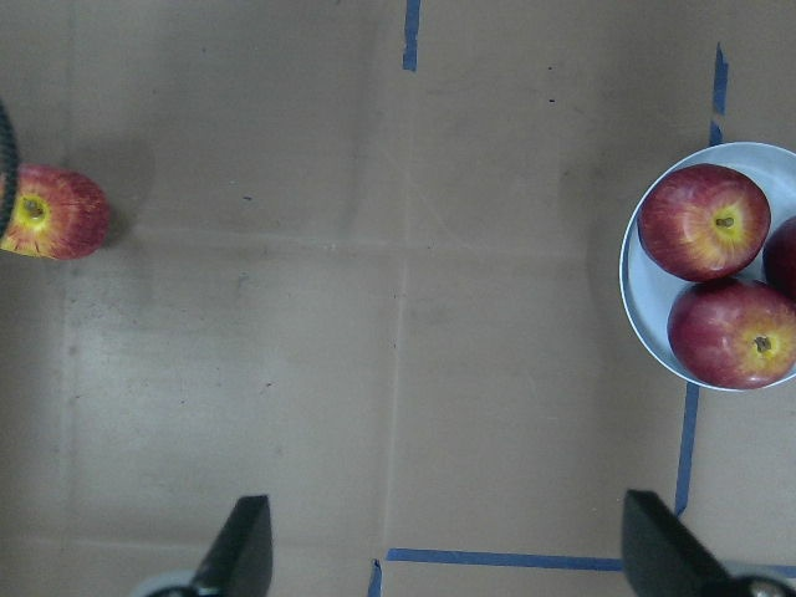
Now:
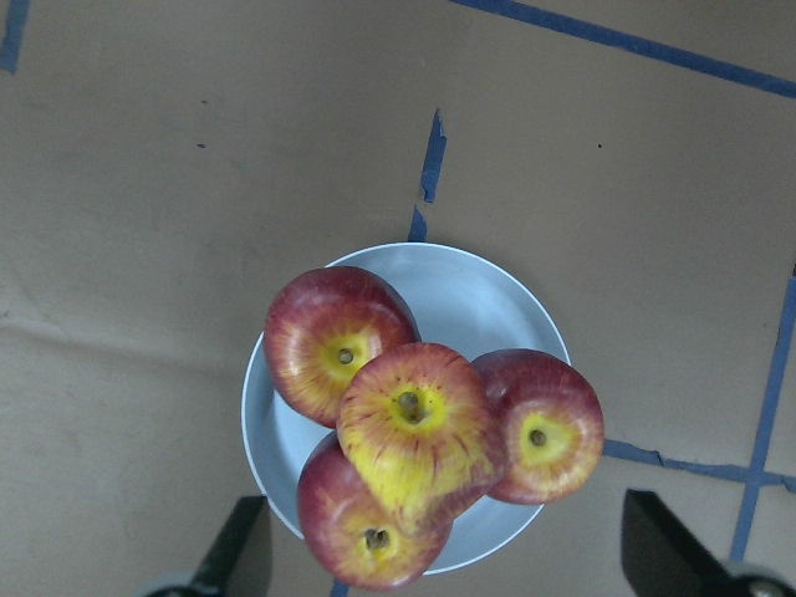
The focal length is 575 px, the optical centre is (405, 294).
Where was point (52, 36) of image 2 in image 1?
[437, 39]
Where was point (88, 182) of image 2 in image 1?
[477, 141]
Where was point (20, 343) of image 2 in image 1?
[445, 265]
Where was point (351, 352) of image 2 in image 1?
[732, 218]
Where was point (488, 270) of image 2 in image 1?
[781, 156]
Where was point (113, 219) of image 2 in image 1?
[497, 165]
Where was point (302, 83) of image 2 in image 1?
[618, 42]
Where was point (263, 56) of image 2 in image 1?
[587, 26]
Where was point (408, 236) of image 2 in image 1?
[710, 143]
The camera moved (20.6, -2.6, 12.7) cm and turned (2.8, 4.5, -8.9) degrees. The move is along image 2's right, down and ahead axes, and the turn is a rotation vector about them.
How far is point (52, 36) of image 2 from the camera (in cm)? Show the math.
Same point in image 1: (437, 39)
Lens distortion: small
With the camera's turn undone = (437, 39) rotated by (-2.8, -4.5, 8.9) degrees = (428, 77)
Parallax in x = 428 - 52 = 376 px
Pixels from centre = 428 - 405 = 23 px
Depth = (focal length * move right - pixels from centre * move ahead) / parallax = (575 * 20.6 - 23 * 12.7) / 376 = (11845 - 292.1) / 376 = 11552.9 / 376 = 30.7 cm
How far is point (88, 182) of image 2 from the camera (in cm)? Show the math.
Same point in image 1: (477, 141)
Lens distortion: small
With the camera's turn undone = (477, 141) rotated by (-2.8, -4.5, 8.9) degrees = (451, 181)
Parallax in x = 451 - 88 = 363 px
Pixels from centre = 451 - 405 = 46 px
Depth = (focal length * move right - pixels from centre * move ahead) / parallax = (575 * 20.6 - 46 * 12.7) / 363 = (11845 - 584.2) / 363 = 11260.8 / 363 = 31.0 cm
